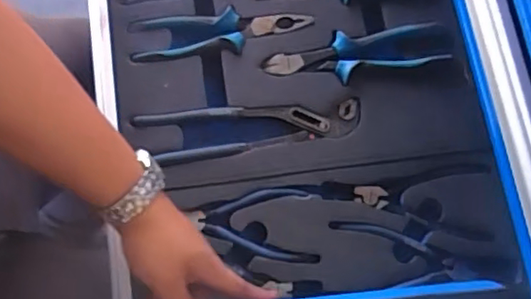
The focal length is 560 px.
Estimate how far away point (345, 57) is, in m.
0.592
